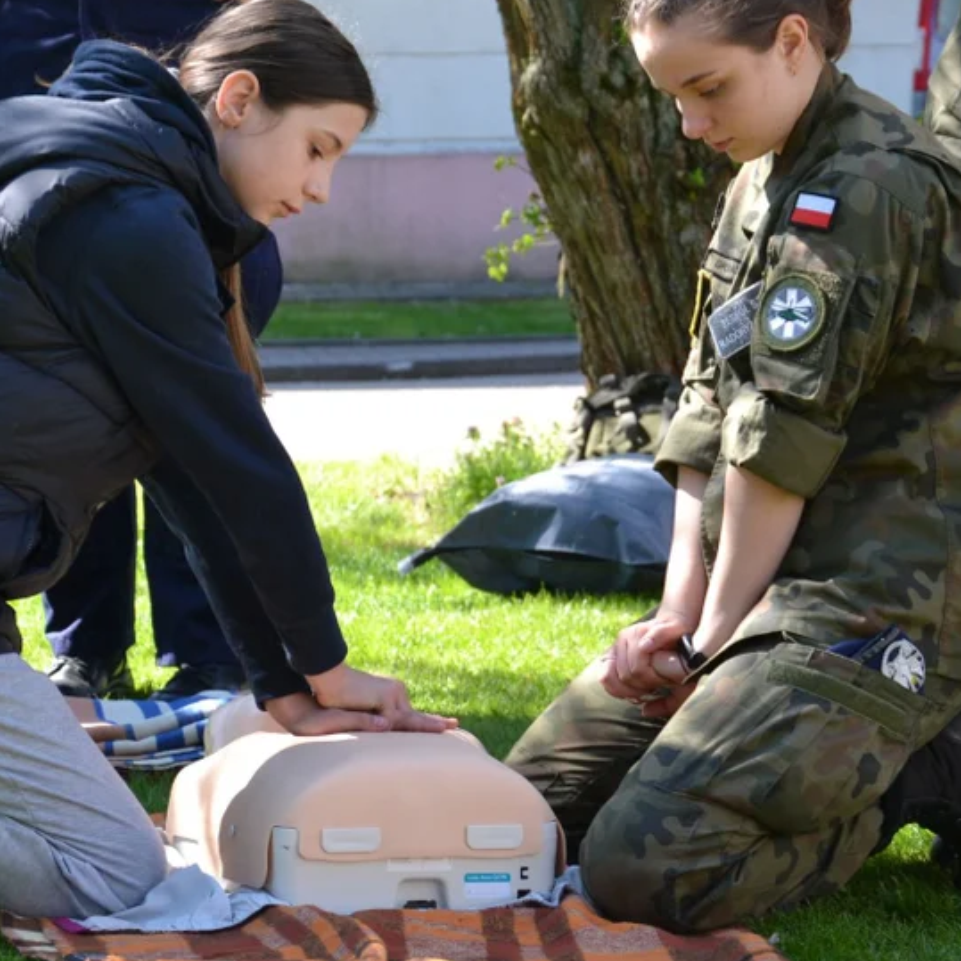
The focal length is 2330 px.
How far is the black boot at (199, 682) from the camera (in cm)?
465.6
